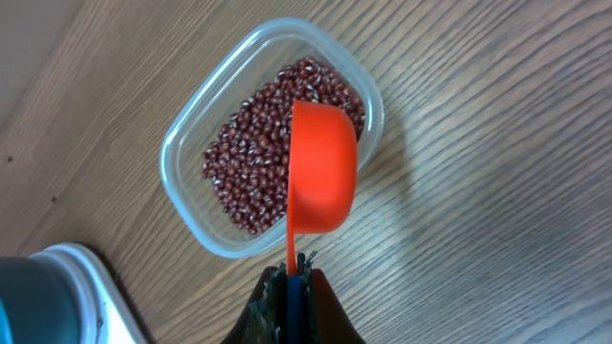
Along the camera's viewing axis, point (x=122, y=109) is 35.3 cm out.
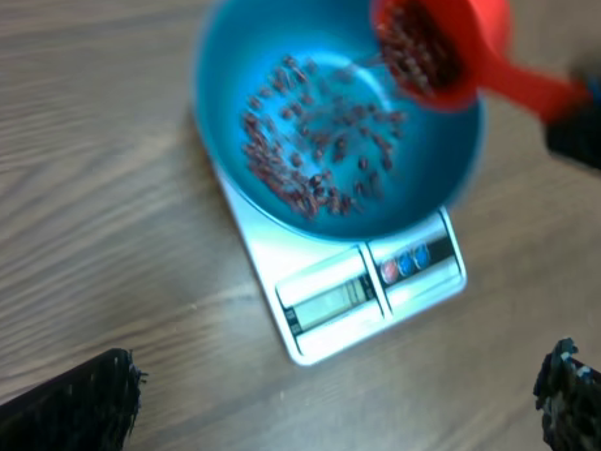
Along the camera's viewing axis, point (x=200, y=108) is 21.4 cm out.
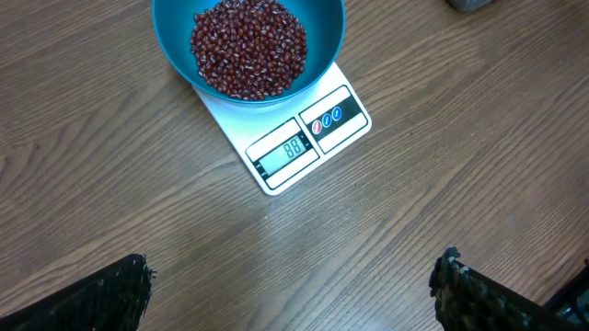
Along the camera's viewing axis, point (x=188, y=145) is 33.8 cm out.
